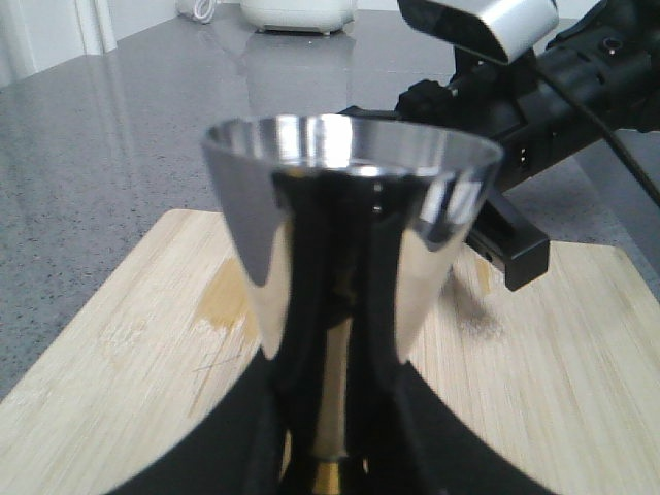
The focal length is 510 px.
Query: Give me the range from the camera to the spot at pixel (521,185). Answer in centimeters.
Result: About 41.0 cm
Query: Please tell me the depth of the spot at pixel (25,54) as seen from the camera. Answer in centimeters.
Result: About 64.1 cm
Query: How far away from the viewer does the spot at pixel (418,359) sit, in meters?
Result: About 0.216 m
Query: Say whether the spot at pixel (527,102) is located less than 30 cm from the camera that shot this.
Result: Yes
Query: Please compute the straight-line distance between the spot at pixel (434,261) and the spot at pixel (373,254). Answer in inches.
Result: About 0.5 in
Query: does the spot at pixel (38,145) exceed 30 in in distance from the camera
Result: No
